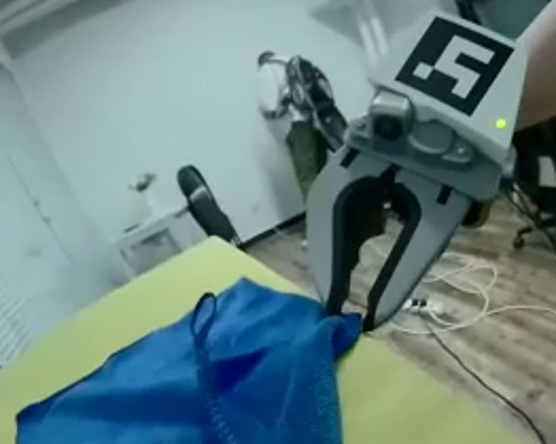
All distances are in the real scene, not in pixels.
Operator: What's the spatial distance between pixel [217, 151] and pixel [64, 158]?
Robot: I'd say 127.9 cm.
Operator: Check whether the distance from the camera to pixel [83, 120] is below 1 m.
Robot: No
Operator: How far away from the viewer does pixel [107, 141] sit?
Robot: 266.2 cm from the camera.
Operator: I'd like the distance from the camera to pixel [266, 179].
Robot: Close to 319.8 cm.
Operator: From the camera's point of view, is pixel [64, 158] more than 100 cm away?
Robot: Yes
